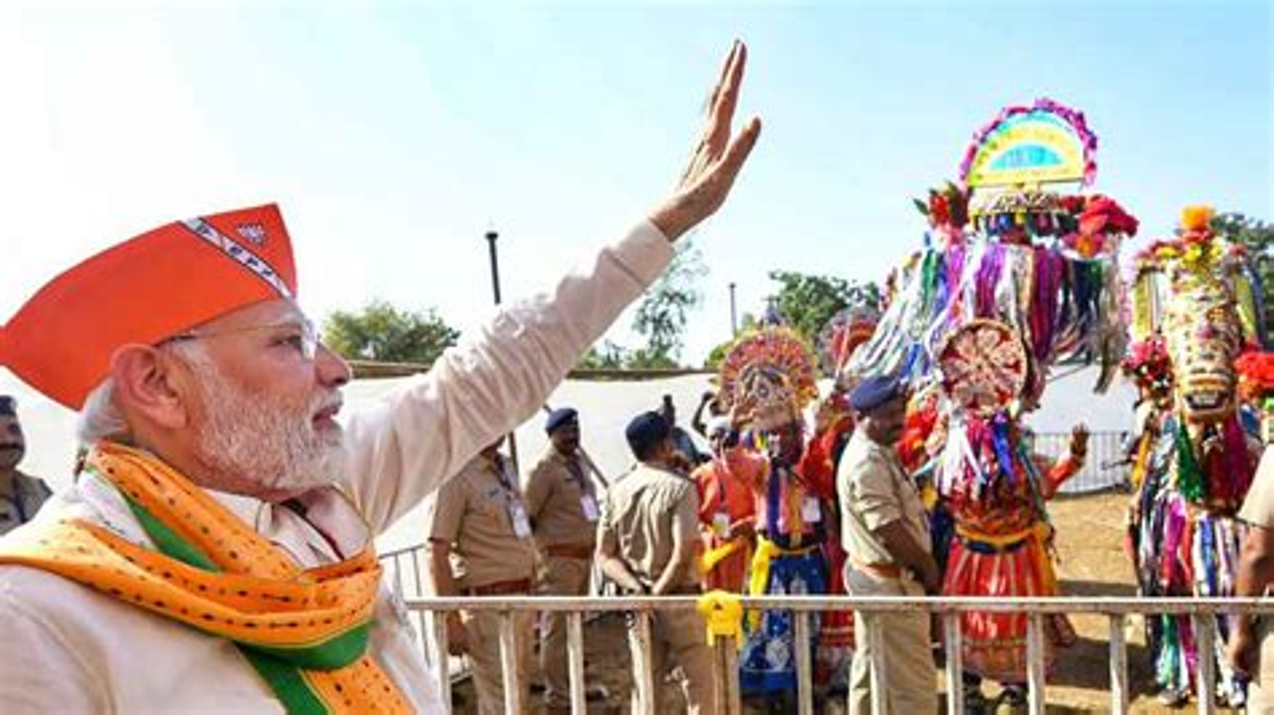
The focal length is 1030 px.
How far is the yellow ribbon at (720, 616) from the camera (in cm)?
338.5
